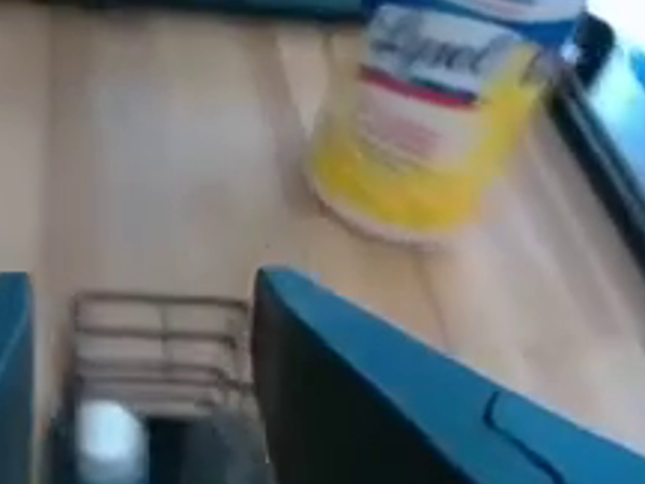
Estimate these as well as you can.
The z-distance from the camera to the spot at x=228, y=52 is 682 mm.
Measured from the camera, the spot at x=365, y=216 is 588 mm away.
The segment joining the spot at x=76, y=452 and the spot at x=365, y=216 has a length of 237 mm.
